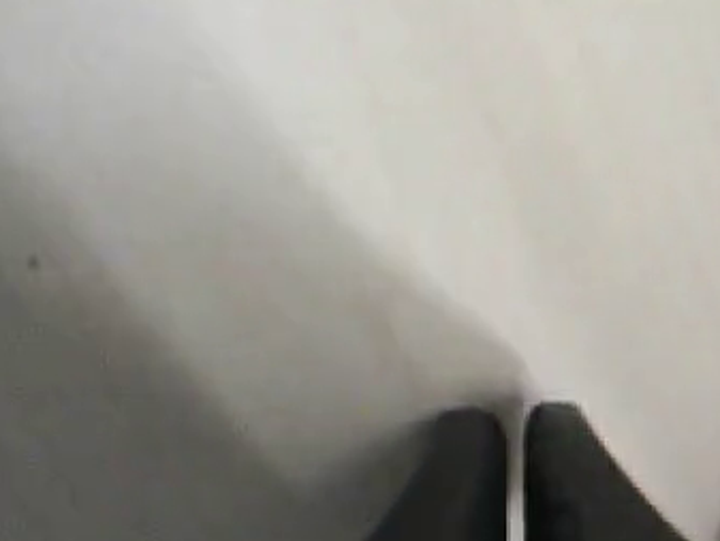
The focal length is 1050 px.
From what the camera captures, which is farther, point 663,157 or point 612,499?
point 663,157

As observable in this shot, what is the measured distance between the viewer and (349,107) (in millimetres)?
101

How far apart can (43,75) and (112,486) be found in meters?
0.040

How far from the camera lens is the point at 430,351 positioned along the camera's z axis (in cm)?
11.6

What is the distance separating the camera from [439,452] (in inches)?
4.10

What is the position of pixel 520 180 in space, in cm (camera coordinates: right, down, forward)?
(1.7, -1.0, 11.3)

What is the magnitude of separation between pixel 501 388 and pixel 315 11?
5.0 centimetres

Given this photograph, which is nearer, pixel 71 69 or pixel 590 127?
pixel 71 69

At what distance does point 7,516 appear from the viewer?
0.100 metres

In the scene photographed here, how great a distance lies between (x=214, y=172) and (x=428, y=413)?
3.9 centimetres

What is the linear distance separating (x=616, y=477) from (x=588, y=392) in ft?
0.113

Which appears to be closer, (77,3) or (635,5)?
(77,3)

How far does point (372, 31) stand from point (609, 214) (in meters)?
0.039

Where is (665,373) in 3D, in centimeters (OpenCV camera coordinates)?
(4.0, 1.3, 13.4)

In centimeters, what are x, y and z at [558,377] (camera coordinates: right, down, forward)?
(2.4, 1.3, 12.6)

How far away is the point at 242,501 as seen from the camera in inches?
4.40

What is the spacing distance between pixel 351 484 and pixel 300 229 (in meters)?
0.031

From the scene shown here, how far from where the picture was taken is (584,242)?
12.1cm

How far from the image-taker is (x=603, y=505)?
9.0 cm

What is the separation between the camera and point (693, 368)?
0.137 meters

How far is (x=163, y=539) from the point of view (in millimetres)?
109
